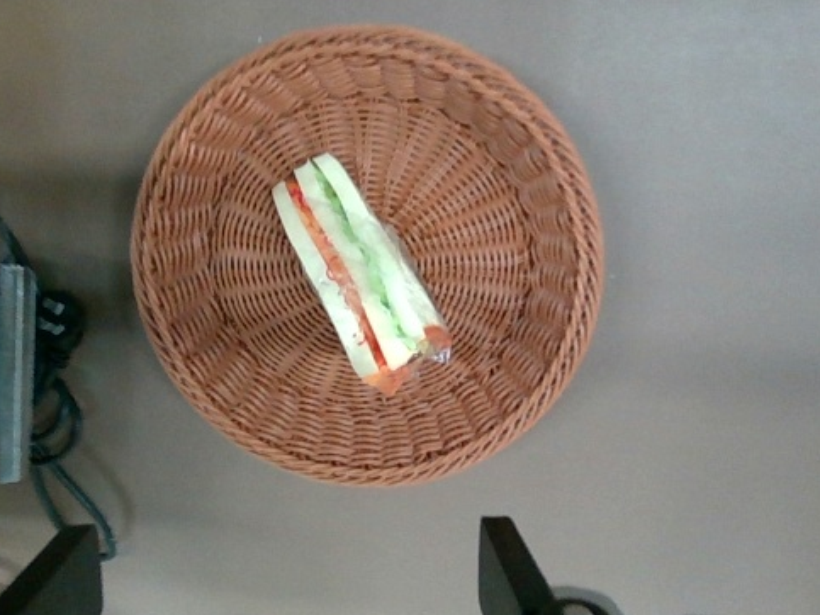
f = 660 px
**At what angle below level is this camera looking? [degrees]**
around 72°

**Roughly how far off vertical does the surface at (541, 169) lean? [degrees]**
around 25°

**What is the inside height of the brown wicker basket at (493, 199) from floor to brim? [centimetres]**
around 4 centimeters

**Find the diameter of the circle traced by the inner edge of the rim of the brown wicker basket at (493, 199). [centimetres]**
around 28 centimeters

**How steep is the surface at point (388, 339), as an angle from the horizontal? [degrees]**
around 32°

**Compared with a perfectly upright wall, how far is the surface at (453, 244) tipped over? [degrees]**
around 86°

